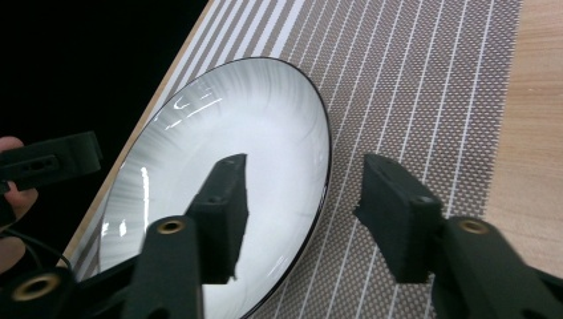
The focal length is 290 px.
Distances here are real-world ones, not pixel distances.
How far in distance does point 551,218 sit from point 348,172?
83 mm

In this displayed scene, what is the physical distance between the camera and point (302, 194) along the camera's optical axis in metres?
0.155

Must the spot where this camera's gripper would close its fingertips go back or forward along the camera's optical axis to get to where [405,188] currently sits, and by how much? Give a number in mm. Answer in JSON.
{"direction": "back", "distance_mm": 35}

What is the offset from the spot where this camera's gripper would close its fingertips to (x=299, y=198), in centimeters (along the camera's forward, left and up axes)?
(4.3, -0.1, -1.5)

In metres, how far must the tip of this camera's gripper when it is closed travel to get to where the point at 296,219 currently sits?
0.045

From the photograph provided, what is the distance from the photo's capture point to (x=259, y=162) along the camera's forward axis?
0.189 metres

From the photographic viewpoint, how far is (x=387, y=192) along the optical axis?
0.082 metres

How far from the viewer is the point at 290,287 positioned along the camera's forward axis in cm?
14.7

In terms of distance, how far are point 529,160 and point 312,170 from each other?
0.093m

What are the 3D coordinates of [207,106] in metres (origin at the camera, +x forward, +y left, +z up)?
(0.229, 0.058, 0.041)

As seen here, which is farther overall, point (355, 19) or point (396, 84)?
point (355, 19)

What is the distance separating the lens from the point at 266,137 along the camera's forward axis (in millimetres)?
193

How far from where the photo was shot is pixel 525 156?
0.393ft

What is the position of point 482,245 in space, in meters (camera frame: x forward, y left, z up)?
(0.061, -0.043, -0.018)

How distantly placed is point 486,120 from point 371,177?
0.268 ft

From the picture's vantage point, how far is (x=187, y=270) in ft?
0.179

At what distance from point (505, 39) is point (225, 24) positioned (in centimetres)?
25.4

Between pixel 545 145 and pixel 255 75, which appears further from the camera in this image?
pixel 255 75

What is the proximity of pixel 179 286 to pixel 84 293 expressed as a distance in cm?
2.3

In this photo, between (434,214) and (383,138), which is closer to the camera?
(434,214)

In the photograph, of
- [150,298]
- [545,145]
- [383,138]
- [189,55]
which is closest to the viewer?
[150,298]

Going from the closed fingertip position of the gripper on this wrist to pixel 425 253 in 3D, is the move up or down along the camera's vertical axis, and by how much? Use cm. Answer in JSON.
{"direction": "down", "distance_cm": 1.8}

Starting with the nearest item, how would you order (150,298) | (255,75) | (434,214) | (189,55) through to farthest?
(150,298), (434,214), (255,75), (189,55)

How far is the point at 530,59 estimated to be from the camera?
0.444 ft

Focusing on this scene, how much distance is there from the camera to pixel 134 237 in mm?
206

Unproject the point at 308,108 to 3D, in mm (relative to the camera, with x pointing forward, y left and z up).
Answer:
(163, -16, 29)

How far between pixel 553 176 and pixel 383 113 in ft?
0.255
